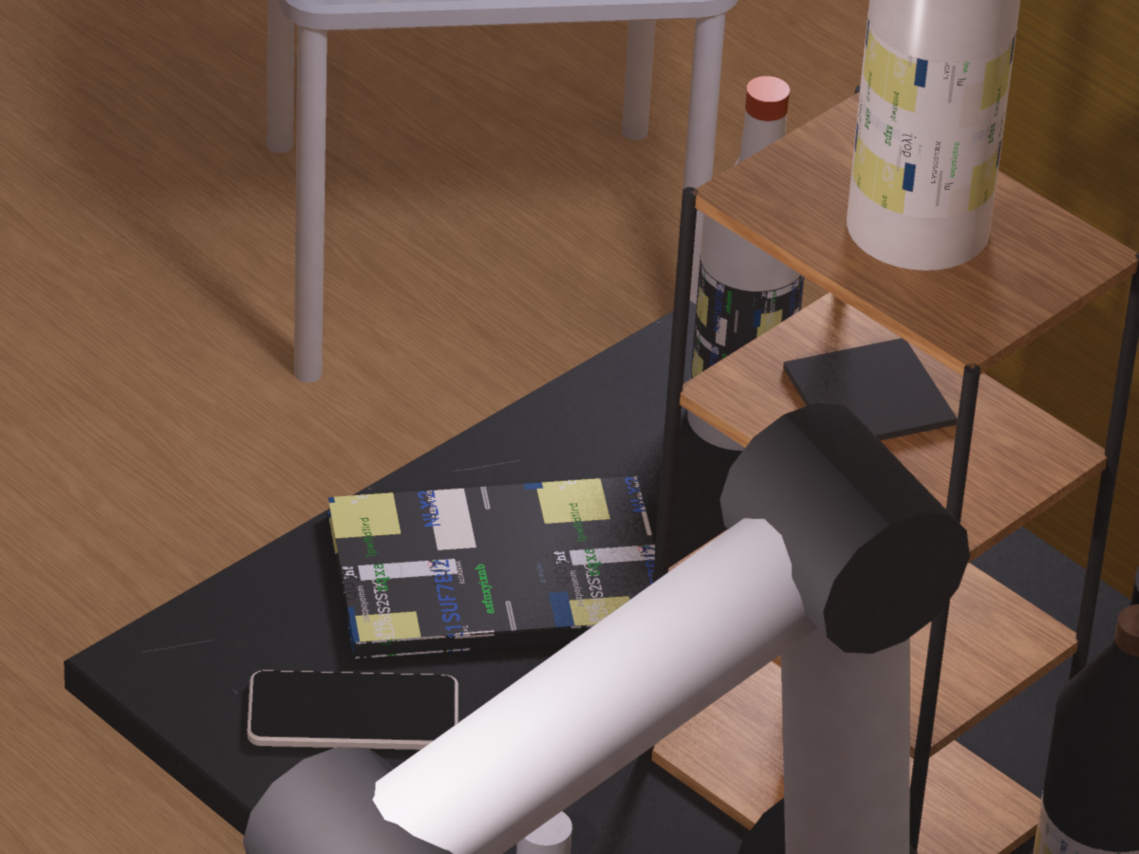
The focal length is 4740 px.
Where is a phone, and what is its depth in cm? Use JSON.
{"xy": [350, 709], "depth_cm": 324.1}
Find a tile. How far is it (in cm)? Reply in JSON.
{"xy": [874, 387], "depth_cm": 302.1}
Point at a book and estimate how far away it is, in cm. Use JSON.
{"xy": [488, 564], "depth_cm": 335.1}
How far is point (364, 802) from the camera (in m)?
2.644
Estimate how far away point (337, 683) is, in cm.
326.0
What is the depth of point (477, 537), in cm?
337.2
